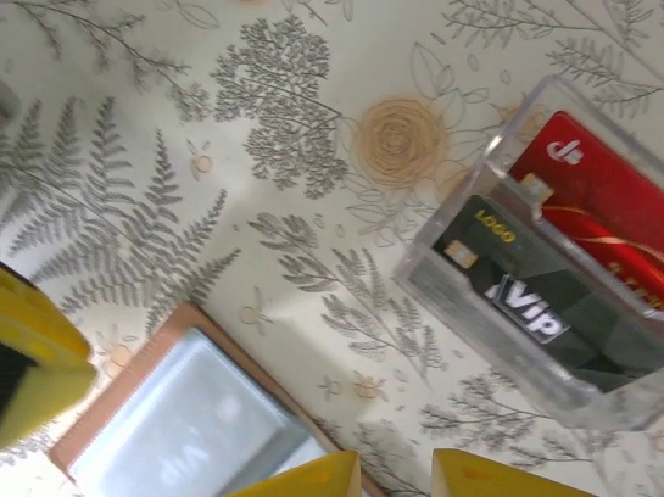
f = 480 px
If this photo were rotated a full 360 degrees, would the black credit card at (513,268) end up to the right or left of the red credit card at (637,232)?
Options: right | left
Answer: left
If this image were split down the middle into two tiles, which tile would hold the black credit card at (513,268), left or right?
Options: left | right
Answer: right
